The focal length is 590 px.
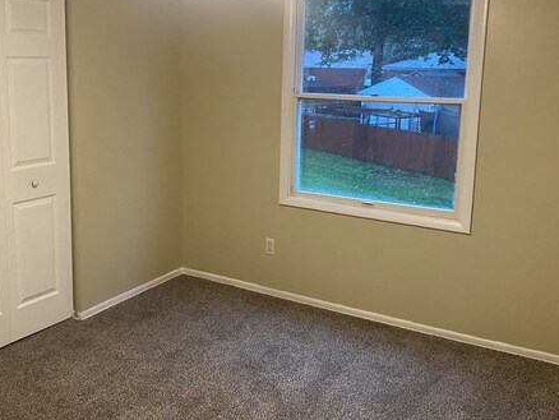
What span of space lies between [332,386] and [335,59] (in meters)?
1.90

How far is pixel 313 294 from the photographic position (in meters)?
3.88

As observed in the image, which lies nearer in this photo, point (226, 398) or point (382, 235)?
point (226, 398)

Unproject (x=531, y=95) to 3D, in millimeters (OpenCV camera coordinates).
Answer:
(1284, -588, 3004)

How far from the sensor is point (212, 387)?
113 inches

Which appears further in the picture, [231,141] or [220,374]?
[231,141]

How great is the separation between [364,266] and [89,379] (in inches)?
67.4

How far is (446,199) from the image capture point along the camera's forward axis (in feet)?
11.1

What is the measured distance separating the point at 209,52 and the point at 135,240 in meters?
1.36

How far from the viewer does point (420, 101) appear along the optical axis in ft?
10.9

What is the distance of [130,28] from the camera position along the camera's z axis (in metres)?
3.57

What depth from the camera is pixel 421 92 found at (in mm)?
3336

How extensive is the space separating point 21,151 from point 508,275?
2711 mm

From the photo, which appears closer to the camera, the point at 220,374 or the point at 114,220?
the point at 220,374

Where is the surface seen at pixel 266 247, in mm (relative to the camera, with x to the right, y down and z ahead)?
(-92, 249, 4002)

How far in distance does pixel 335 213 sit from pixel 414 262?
56 centimetres

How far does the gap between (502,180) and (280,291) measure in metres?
1.62

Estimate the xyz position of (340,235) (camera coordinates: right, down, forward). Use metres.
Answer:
(0.38, 0.16, 3.71)

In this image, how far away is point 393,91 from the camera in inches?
134

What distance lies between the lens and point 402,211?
139 inches

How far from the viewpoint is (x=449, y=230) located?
3350 millimetres
